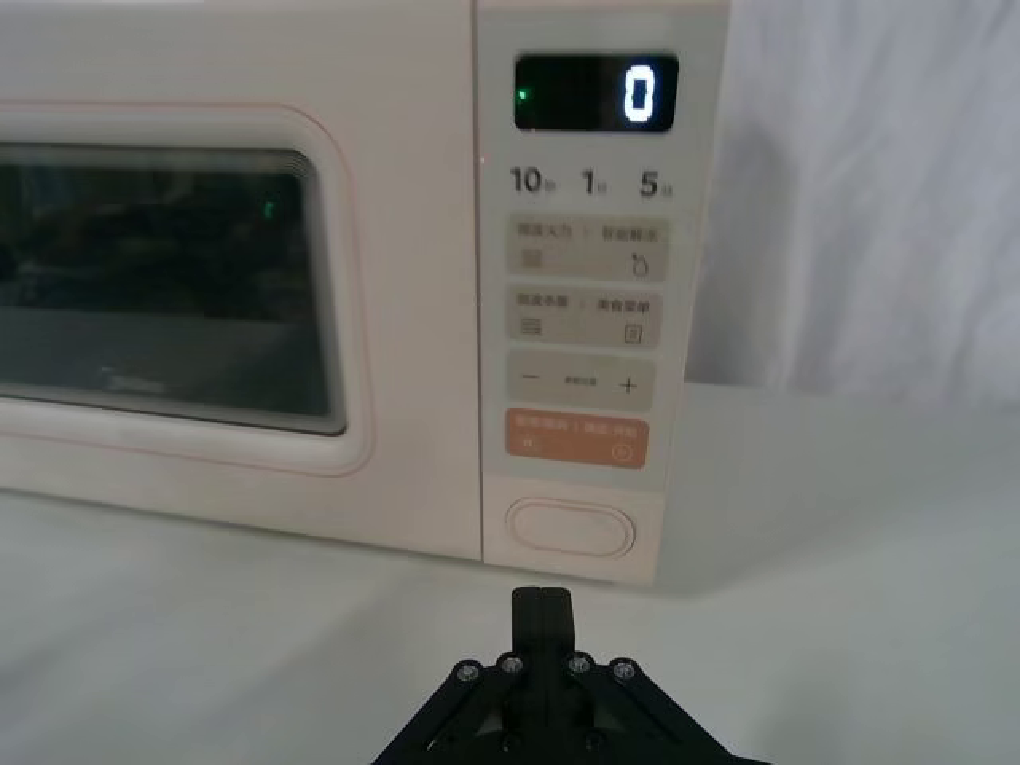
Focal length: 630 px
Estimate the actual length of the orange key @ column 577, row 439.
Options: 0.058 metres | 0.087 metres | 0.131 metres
0.058 metres
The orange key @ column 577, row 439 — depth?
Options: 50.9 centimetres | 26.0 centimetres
26.0 centimetres
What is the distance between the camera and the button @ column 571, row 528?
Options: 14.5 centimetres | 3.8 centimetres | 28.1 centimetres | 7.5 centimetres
28.1 centimetres
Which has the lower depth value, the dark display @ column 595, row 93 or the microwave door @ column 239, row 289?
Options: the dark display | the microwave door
the dark display
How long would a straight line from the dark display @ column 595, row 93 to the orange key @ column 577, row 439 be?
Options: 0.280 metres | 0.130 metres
0.130 metres
